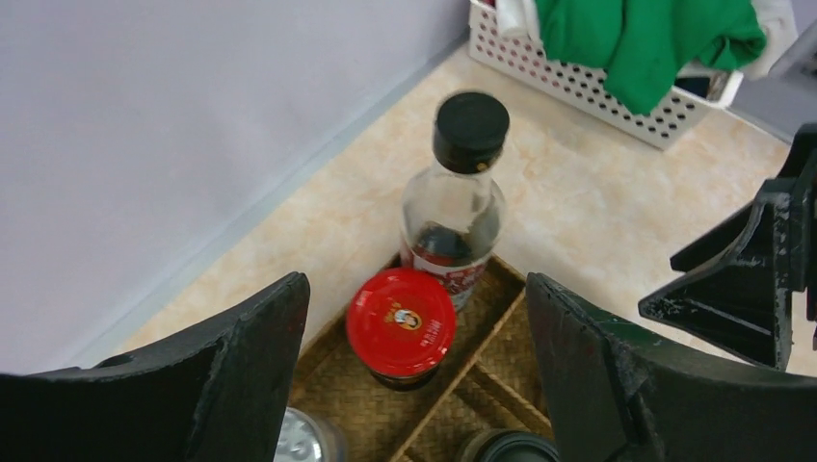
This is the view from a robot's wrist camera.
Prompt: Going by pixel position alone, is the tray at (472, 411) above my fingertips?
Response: No.

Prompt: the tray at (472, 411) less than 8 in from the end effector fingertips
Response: no

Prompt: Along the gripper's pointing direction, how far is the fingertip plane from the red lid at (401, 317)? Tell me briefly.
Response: The gripper's remaining advance to be level with the red lid at (401, 317) is 4.1 cm.

